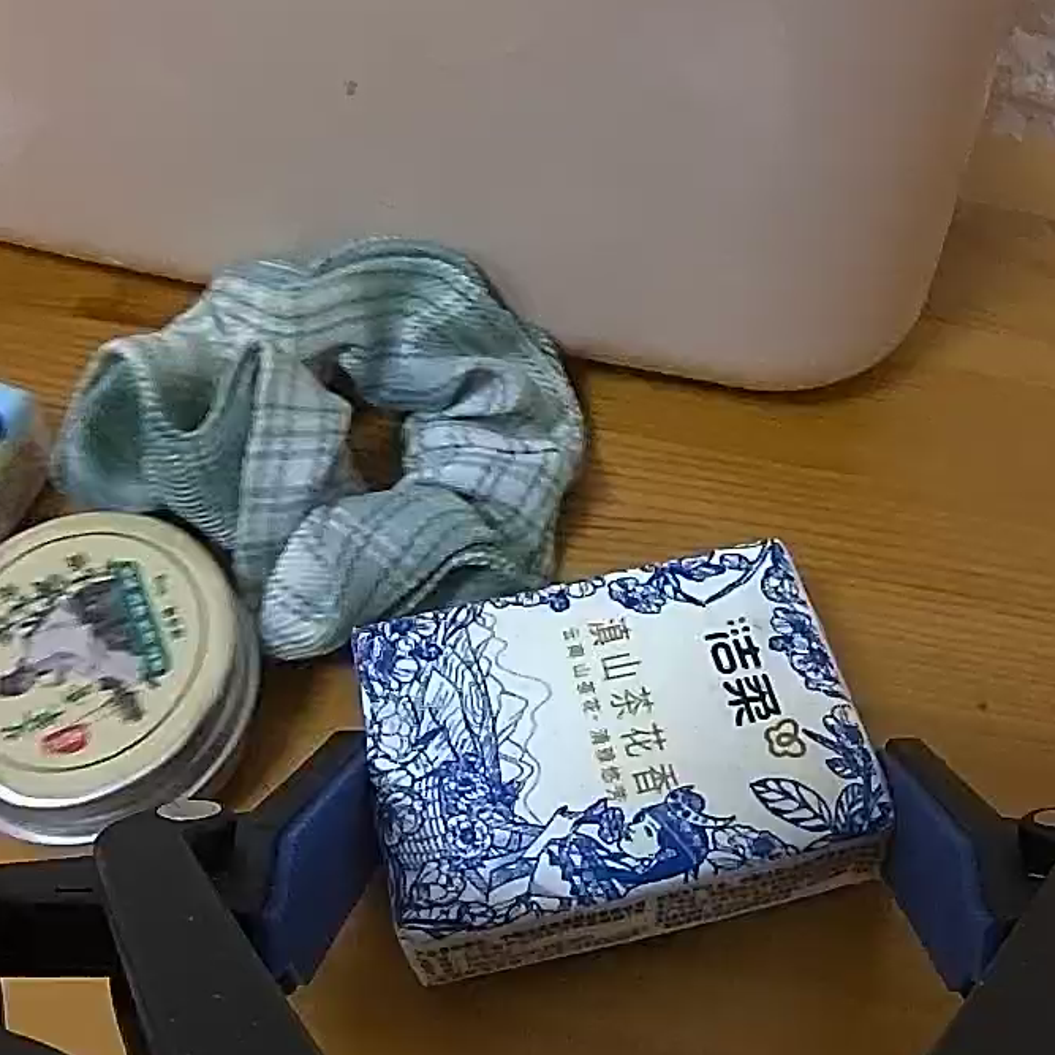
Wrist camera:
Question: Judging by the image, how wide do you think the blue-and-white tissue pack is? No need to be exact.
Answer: 6 cm.

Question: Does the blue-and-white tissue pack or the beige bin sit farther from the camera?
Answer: The beige bin.

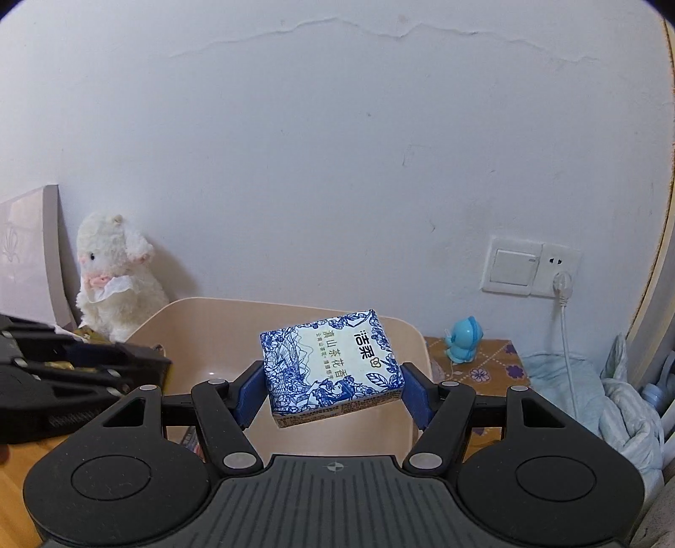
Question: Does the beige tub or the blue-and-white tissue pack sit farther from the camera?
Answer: The beige tub.

